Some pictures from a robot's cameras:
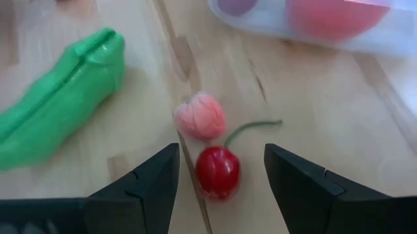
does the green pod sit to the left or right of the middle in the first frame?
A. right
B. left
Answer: B
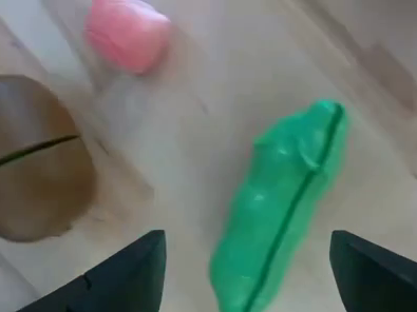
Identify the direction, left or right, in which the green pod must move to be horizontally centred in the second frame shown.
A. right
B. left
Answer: B
